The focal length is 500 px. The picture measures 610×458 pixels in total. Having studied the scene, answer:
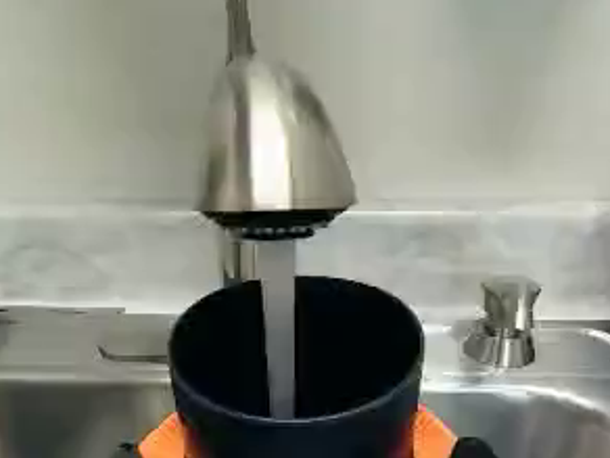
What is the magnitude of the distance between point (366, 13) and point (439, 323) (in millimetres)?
256

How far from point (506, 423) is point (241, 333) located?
264 mm

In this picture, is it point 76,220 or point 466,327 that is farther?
point 76,220

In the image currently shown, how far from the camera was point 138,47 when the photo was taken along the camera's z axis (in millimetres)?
445

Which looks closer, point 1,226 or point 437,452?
point 437,452

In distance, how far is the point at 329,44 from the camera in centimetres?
44.0

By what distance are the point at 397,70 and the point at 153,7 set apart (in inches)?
7.96

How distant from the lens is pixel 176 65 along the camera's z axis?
1.472 ft

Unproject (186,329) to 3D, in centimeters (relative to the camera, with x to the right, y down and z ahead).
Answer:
(-3.4, 2.9, 14.0)

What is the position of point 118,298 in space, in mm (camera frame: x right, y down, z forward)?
(-181, 67, 472)

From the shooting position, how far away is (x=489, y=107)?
447 mm

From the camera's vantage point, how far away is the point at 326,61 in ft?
1.46

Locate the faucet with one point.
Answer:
(272, 155)

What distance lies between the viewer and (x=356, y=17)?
434 millimetres

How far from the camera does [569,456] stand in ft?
1.02

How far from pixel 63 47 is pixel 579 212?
457 mm

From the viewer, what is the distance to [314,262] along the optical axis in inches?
18.16

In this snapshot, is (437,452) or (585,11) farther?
(585,11)
